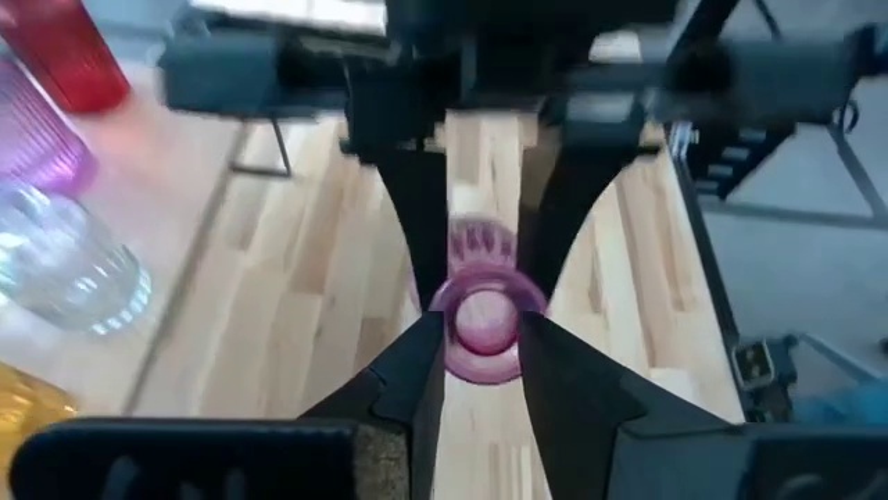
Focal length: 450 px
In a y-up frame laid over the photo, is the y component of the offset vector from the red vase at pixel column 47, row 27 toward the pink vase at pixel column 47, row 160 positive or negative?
negative
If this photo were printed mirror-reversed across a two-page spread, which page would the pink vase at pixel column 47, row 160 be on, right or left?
right
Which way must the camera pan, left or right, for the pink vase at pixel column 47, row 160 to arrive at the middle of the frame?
left
